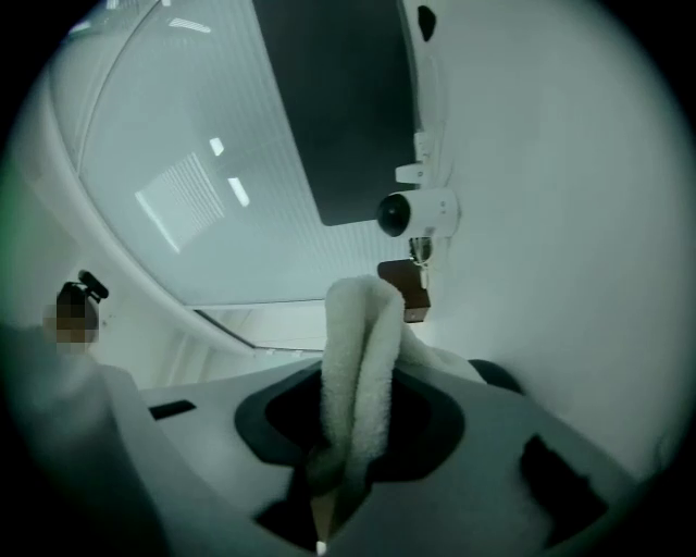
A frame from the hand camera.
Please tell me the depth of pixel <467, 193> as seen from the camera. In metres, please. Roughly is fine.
0.16
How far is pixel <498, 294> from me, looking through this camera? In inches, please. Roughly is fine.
5
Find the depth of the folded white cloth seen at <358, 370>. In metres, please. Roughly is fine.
0.09
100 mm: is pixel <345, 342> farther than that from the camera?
No.
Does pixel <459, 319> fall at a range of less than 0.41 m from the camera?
Yes.
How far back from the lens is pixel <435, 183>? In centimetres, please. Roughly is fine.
24
